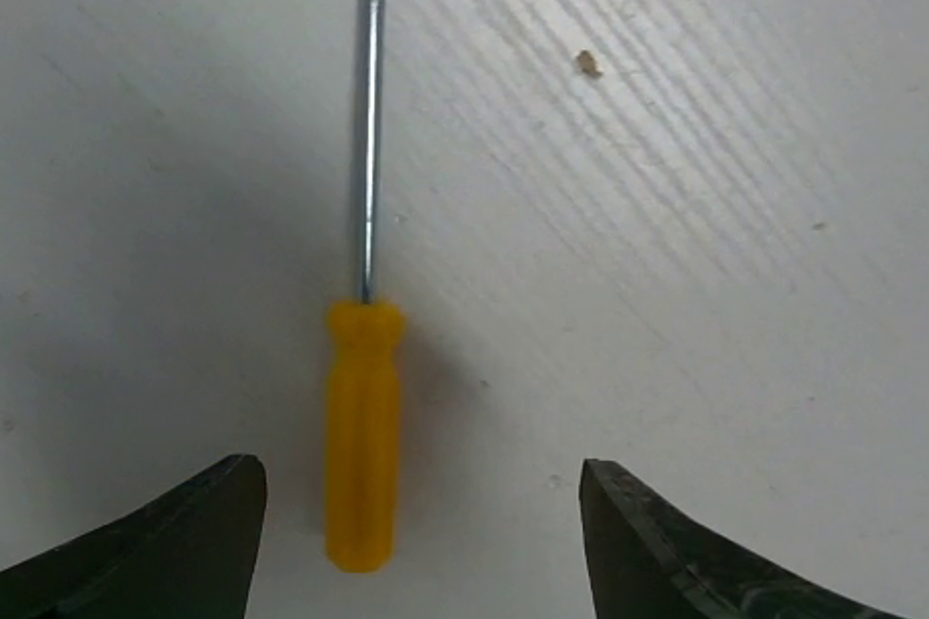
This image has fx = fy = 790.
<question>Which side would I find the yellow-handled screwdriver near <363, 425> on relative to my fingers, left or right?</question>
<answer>Left, I think.</answer>
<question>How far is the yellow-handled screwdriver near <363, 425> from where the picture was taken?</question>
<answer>Its depth is about 18.8cm.</answer>
